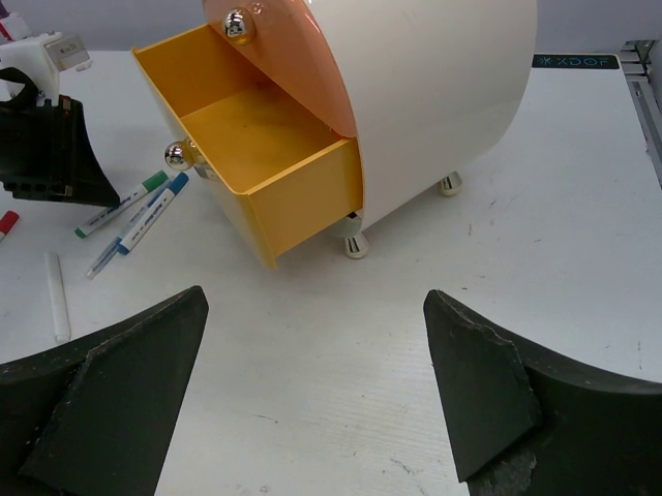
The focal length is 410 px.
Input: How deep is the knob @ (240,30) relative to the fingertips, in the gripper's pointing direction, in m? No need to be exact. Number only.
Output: 0.20
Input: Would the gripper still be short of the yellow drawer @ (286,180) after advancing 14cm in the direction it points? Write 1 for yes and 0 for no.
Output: 0
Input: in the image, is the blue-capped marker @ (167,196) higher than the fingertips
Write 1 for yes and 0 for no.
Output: 1
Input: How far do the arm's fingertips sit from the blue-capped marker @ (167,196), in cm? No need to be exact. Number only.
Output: 39
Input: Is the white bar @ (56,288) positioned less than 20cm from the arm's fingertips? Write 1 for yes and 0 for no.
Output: 0
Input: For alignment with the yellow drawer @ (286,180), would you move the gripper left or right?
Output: left
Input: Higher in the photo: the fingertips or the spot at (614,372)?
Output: the fingertips
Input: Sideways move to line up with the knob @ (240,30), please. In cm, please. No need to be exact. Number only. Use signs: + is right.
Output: -6
